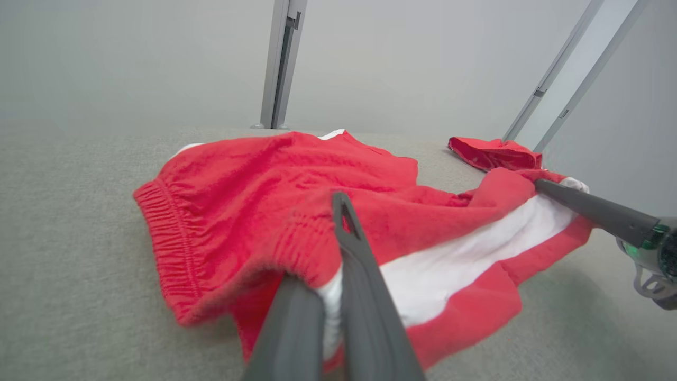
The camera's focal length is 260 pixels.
Query: Estimate the true distance between the point at <172, 253> and the point at <532, 215>.
(A) 10.6 in
(B) 19.3 in
Result: (A) 10.6 in
Query: Which of the point at <598, 96> and the point at <219, 172> is at the front, depth-wise?
(A) the point at <598, 96>
(B) the point at <219, 172>
Result: (B) the point at <219, 172>
Query: From where the camera stands, is the point at <383, 171> or the point at <172, 253> closer?
(A) the point at <172, 253>
(B) the point at <383, 171>
Result: (A) the point at <172, 253>
Query: I need the depth offset of the point at <119, 124> relative to the point at <532, 215>, please.
(A) 24.8 in
(B) 12.2 in
(C) 17.4 in
(D) 35.4 in
Result: (B) 12.2 in
Query: Is distance camera to the point at <181, 44> smaller than 8 in?
(A) No
(B) Yes
Result: (A) No
Query: In three-dimensional space, how far apart are the point at <383, 171> and the point at <598, 96>?
(A) 53.4 in
(B) 238.7 in
(C) 144.9 in
(D) 87.9 in
Result: (A) 53.4 in
